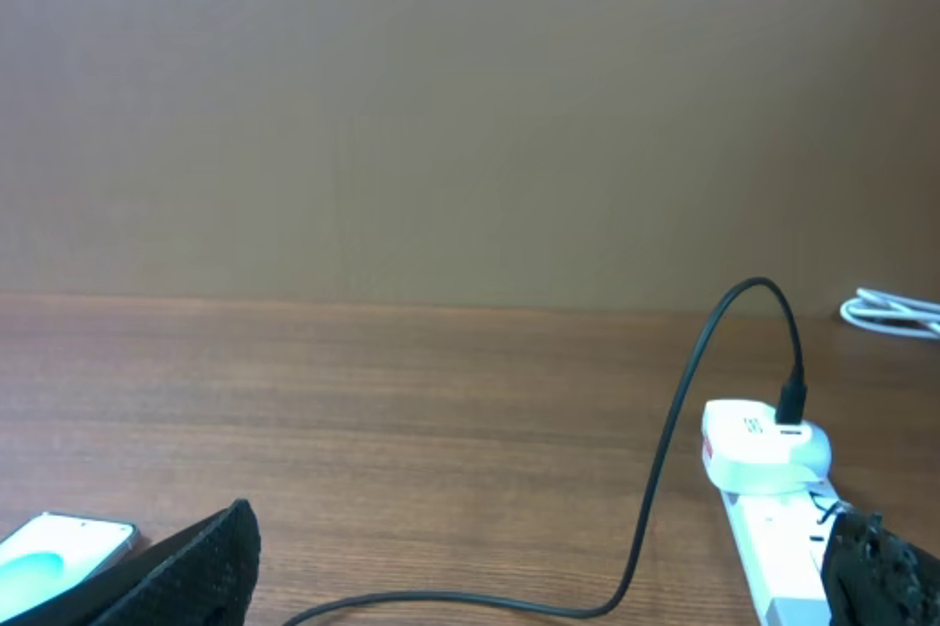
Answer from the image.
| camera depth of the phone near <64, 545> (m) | 0.32 |
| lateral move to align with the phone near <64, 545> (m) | 0.26 to the left |
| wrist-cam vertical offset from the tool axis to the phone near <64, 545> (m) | 0.17 down |
